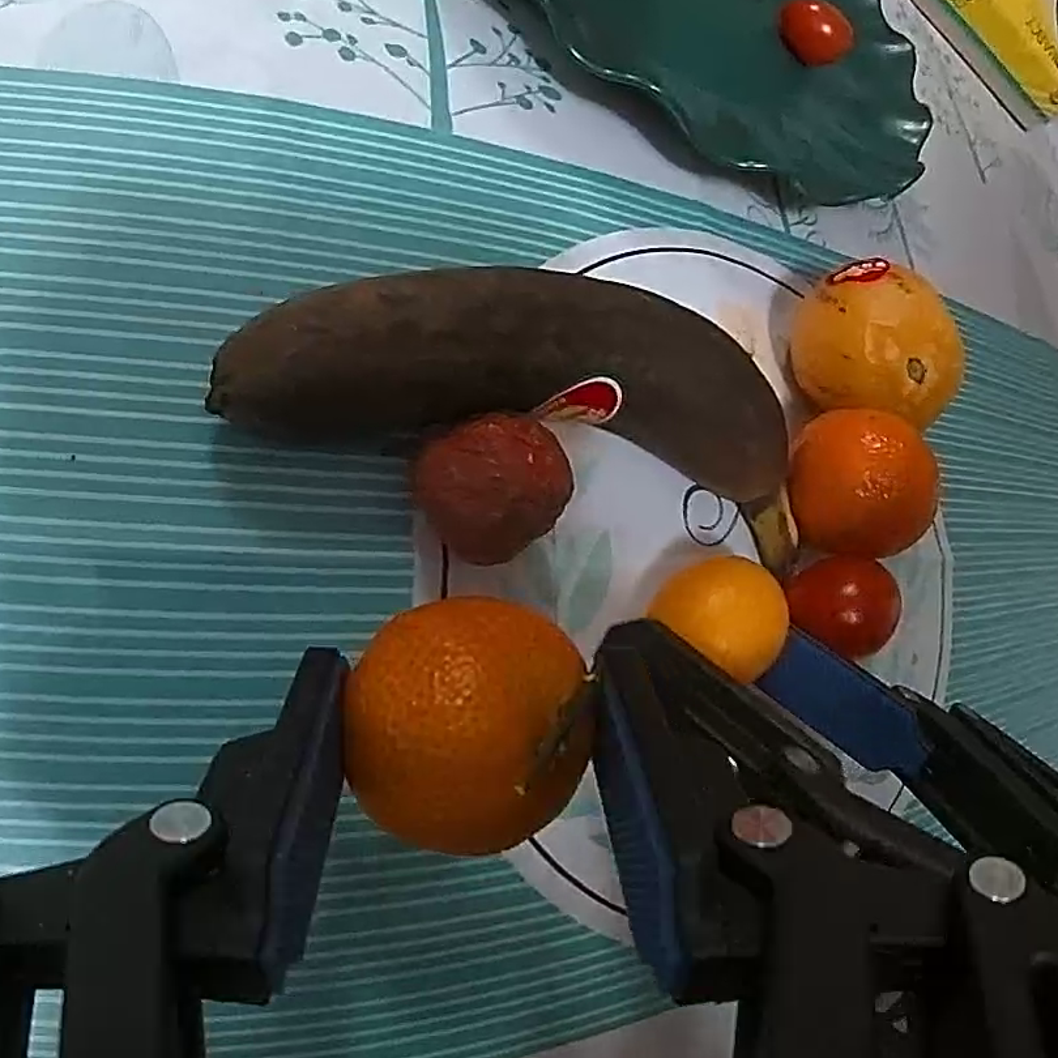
Identify the smaller object in real life: the wrinkled brown fruit seen at (494,483) or the pale yellow-orange fruit seen at (874,345).
a: the pale yellow-orange fruit
b: the wrinkled brown fruit
=> b: the wrinkled brown fruit
For a robot that picked up the red tomato seen at (845,610), which way would it carry it to reach the wrinkled brown fruit seen at (494,483), left or right in the frame?
a: right
b: left
=> b: left
In relation to the red tomato seen at (845,610), is the white plate seen at (645,264) right or left in the image?
a: left
b: right
=> a: left
The wrinkled brown fruit seen at (494,483): which way does the green wavy dish seen at (722,109) have to move to get there, right or left?
a: left
b: right
=> a: left
Is the small yellow citrus supposed to come closer to the camera or go farther from the camera to get to the yellow tissue pack?
a: closer
b: farther
=> b: farther
If a person carried the white plate seen at (645,264) to the yellow tissue pack, would they be moving it farther from the camera or closer to the camera?
a: closer
b: farther
=> b: farther
Seen from the wrist camera, is moving the green wavy dish seen at (722,109) toward the yellow tissue pack a move to the right or to the left?
a: left
b: right
=> b: right
Which way, left or right, should the white plate seen at (645,264) be dragged across the image to reach the pale yellow-orange fruit seen at (874,345)?
a: left
b: right
=> b: right
